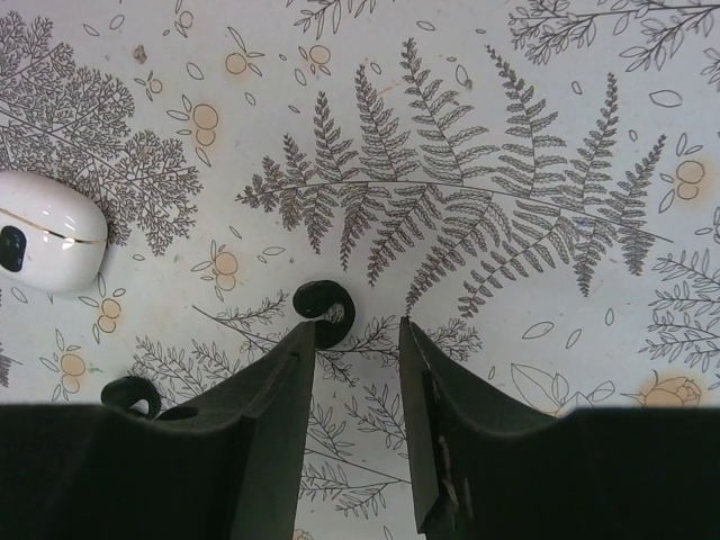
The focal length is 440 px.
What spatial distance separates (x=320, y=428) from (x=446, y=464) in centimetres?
13.2

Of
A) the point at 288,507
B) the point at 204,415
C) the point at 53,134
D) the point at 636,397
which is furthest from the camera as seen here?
the point at 53,134

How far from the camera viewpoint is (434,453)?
0.257ft

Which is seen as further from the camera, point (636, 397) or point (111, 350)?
point (111, 350)

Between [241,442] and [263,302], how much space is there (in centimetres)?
12.8

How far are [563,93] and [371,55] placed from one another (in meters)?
0.070

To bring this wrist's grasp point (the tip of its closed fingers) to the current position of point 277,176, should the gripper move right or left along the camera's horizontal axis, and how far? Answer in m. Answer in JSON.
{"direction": "left", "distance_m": 0.032}

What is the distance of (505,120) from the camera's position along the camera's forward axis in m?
0.160

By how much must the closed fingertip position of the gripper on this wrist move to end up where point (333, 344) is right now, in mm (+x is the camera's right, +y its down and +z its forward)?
(-10, 9, 32)

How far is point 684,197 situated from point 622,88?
0.145 ft

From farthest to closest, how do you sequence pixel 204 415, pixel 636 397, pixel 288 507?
pixel 636 397, pixel 288 507, pixel 204 415

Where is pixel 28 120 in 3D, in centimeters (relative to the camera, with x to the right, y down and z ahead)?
(-14.4, -6.7, 19.0)

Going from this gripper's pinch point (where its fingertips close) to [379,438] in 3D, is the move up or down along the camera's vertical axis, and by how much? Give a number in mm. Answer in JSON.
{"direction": "down", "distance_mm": 50}

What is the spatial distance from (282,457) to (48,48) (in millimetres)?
198

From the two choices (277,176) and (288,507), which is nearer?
(288,507)

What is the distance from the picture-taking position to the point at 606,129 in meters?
0.155

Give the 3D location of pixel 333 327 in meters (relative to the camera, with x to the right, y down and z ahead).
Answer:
(-0.011, 0.022, 0.180)

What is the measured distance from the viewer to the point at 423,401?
0.091 m

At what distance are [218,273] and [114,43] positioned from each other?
103mm

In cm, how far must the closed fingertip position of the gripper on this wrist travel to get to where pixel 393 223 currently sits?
4.8

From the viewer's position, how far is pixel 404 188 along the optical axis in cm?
17.0

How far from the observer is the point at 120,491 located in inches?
1.47

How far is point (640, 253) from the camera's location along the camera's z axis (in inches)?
6.29

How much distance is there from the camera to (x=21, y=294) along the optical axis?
20.5 centimetres

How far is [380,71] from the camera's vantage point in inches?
6.46

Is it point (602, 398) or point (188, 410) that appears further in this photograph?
point (602, 398)

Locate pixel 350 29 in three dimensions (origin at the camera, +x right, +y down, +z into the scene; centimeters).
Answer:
(-0.4, -9.1, 16.3)
